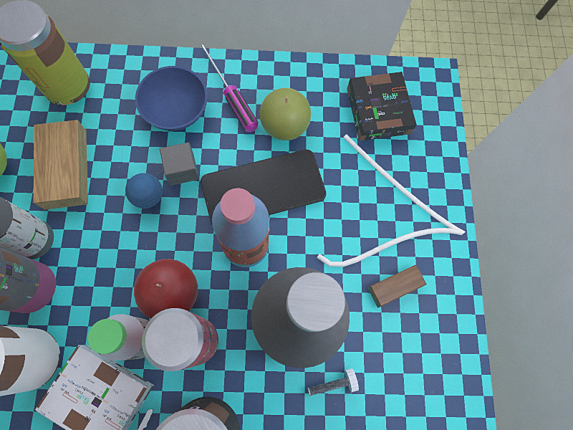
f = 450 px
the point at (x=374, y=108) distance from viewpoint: 57.6 centimetres
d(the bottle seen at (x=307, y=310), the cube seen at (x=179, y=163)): 35.2 centimetres
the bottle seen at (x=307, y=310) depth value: 23.1 centimetres
